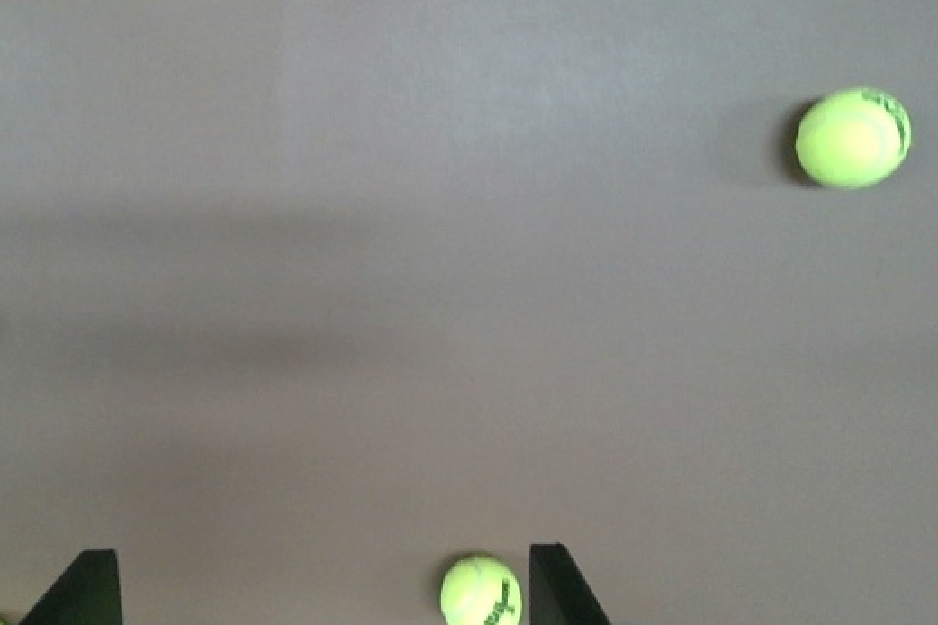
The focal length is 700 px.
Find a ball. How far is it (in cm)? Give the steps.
Location: (854, 141)
Edge pixels: (853, 89), (853, 188)
Apparent size = 188 − 89 = 99 px
Real size ≈ 6.7 cm
Distance from the camera = focal length × real size / apparent size = 700 × 6.7 / 99 = 47.4 cm
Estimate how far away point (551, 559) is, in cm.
13.7
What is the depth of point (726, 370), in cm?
56.7
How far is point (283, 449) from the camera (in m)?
0.601
